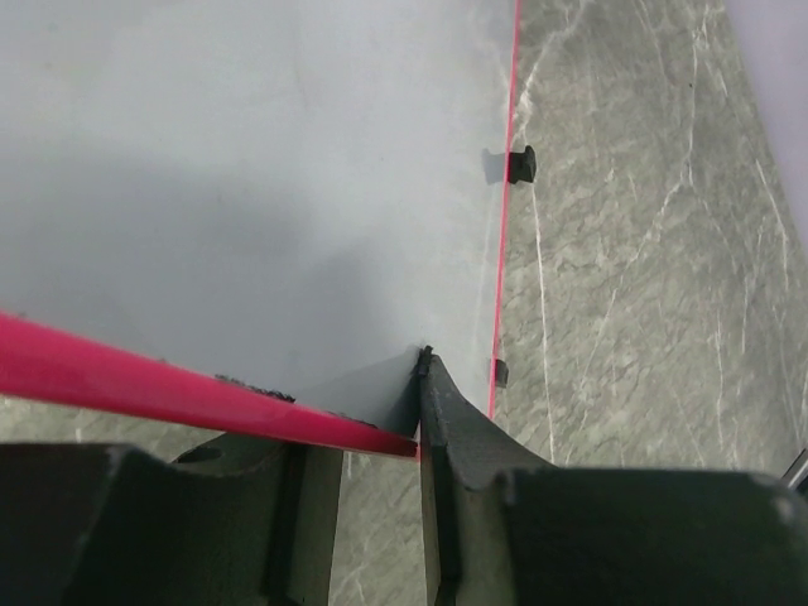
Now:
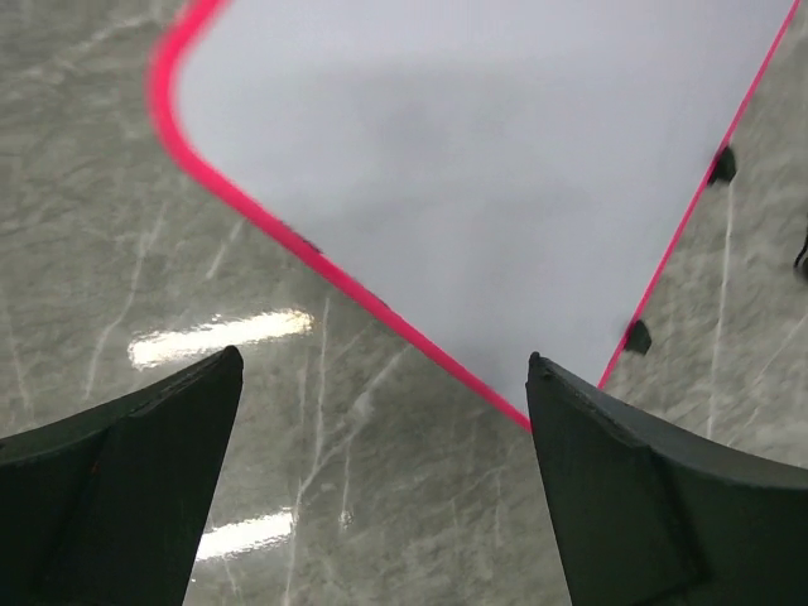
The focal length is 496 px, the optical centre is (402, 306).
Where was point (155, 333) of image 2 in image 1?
out of view
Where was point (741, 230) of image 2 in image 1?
[548, 237]
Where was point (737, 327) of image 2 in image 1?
[559, 336]
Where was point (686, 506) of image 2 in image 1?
on the gripper
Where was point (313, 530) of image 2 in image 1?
out of view
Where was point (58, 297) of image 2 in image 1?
out of view
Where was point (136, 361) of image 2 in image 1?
out of view
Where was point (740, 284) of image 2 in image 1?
[555, 292]
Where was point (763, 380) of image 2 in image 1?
[586, 382]
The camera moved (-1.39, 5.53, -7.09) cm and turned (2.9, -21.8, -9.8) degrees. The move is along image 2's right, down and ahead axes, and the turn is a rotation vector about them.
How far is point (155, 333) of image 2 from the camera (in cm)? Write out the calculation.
Same point in image 1: out of view, so can't triangulate
Depth ≈ 31.3 cm
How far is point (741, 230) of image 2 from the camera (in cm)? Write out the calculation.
Same point in image 1: (548, 237)
Lens distortion: small
With the camera's turn undone = (548, 237) rotated by (-2.9, 21.8, 9.8) degrees = (801, 300)
Parallax in y = 300 − 230 = 70 px
Pixels from centre = 300 − 306 = -6 px
Depth = (focal length × move down − pixels from centre × move ahead) / parallax = (496 × 5.53 − (-6) × (-7.09)) / 70 = (2742.88 − 42.54) / 70 = 2700.34 / 70 = 38.6 cm
